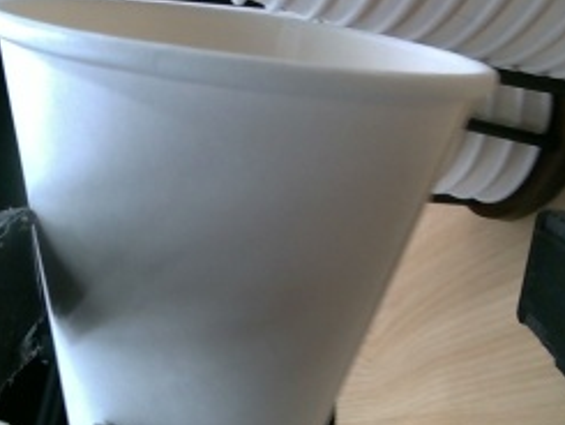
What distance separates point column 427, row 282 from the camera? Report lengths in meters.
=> It's about 0.395 meters away.
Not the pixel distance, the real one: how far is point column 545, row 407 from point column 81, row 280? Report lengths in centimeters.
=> Around 25.9 centimeters, point to point.
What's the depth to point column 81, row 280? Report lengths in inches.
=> I'd estimate 3.2 inches.
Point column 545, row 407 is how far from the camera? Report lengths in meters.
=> 0.263 meters, roughly.
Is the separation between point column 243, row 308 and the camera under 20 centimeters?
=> yes
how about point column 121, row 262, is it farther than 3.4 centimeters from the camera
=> yes
